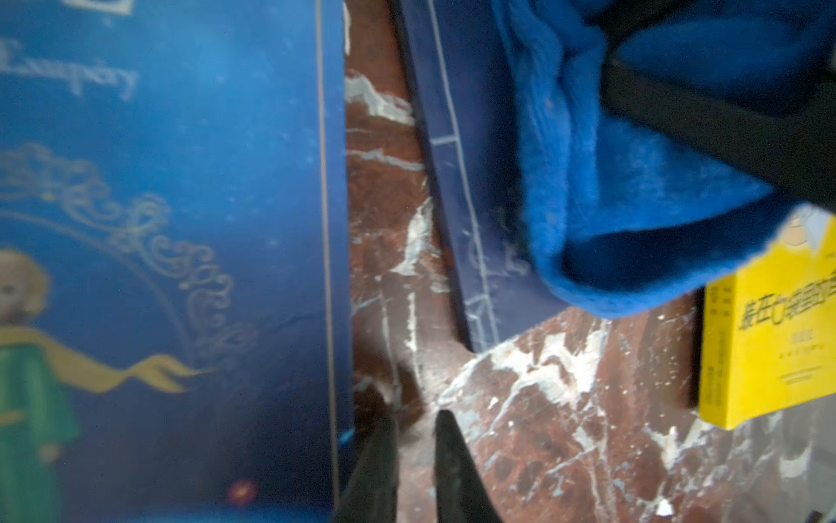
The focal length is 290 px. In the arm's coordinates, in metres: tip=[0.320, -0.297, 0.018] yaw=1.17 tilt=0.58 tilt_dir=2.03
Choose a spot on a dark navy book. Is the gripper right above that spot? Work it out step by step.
Dark navy book: pixel (480, 203)
Spot straight below the gripper: (408, 413)
Error right in the image ≈ 0.022 m
Error up in the image ≈ 0.067 m
Image right, in the arm's axes = (cos(yaw), sin(yaw)) = (cos(1.17), sin(1.17)) = (0.390, 0.921)
Image up, in the arm's axes = (-sin(yaw), cos(yaw)) = (-0.921, 0.390)
Move = error right * image right + error up * image up = 0.022 * (0.390, 0.921) + 0.067 * (-0.921, 0.390) = (-0.053, 0.046) m
New position = tip + move = (0.320, -0.297) + (-0.053, 0.046) = (0.267, -0.251) m
Length of the move = sqrt((-0.053)^2 + 0.046^2) = 0.070 m
Lined up (within 0.02 m)? 0.070 >= 0.02, so no
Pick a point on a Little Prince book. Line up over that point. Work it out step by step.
Little Prince book: pixel (180, 226)
Spot straight below the gripper: (408, 413)
Error right in the image ≈ -0.062 m
Error up in the image ≈ 0.059 m
Image right, in the arm's axes = (cos(yaw), sin(yaw)) = (cos(1.17), sin(1.17)) = (0.390, 0.921)
Image up, in the arm's axes = (-sin(yaw), cos(yaw)) = (-0.921, 0.390)
Move = error right * image right + error up * image up = -0.062 * (0.390, 0.921) + 0.059 * (-0.921, 0.390) = (-0.079, -0.034) m
New position = tip + move = (0.320, -0.297) + (-0.079, -0.034) = (0.241, -0.331) m
Length of the move = sqrt((-0.079)^2 + (-0.034)^2) = 0.086 m
Lined up already (within 0.02 m)? 0.086 >= 0.02, so no
